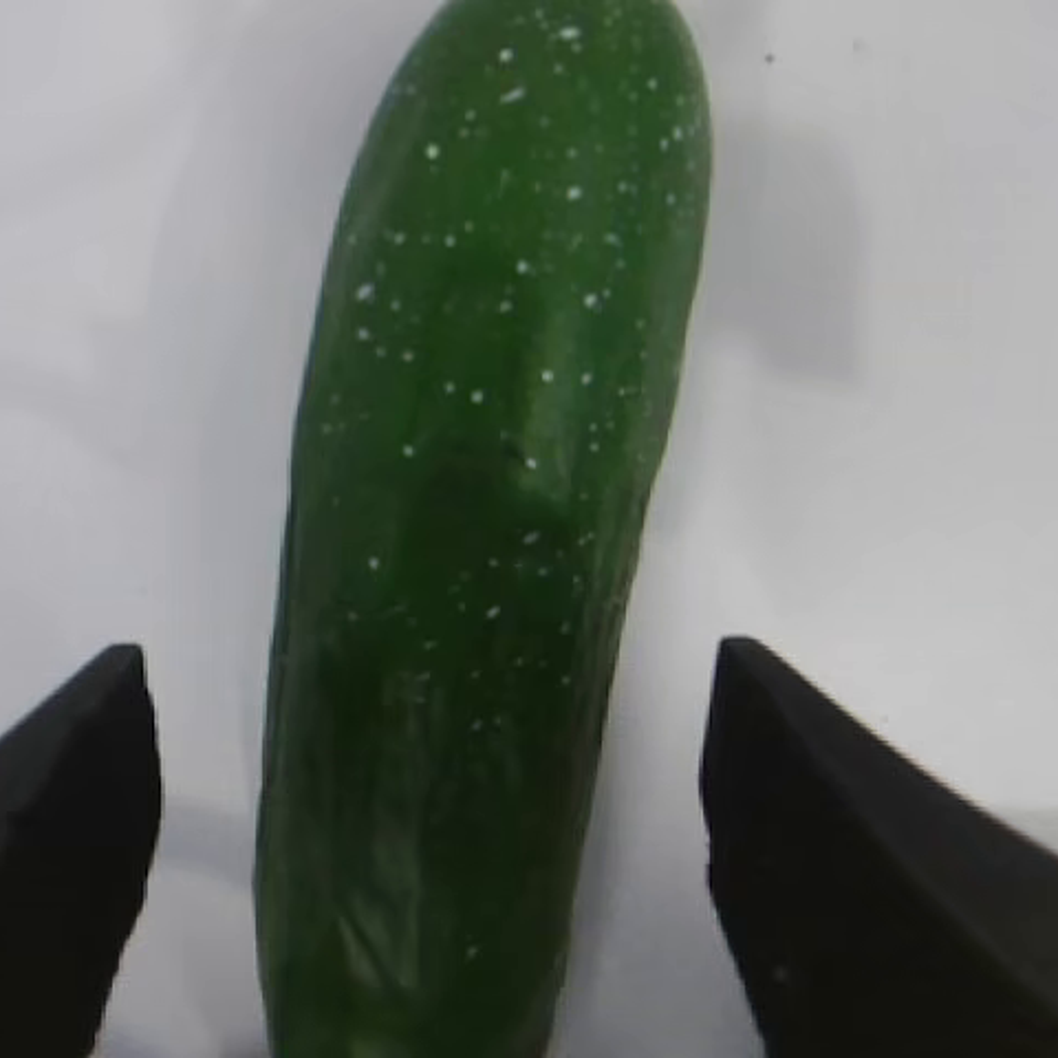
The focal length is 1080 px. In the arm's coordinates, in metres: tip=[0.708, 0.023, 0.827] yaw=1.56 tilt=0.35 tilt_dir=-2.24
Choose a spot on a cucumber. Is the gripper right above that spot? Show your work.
Cucumber: pixel (486, 552)
Spot straight below the gripper: (428, 709)
Gap right in the image ≈ 0.006 m
Gap up in the image ≈ 0.018 m
Image right, in the arm's axes = (cos(yaw), sin(yaw)) = (cos(1.56), sin(1.56)) = (0.011, 1.000)
Image up, in the arm's axes = (-sin(yaw), cos(yaw)) = (-1.000, 0.011)
Move = gap right × image right + gap up × image up = 0.006 × (0.011, 1.000) + 0.018 × (-1.000, 0.011) = (-0.018, 0.006) m
Goal = tip + move = (0.708, 0.023) + (-0.018, 0.006) = (0.690, 0.029) m
Length of the move = √((-0.018)² + 0.006²) = 0.019 m
Lined up (within 0.02 m)? 0.019 < 0.02, so yes
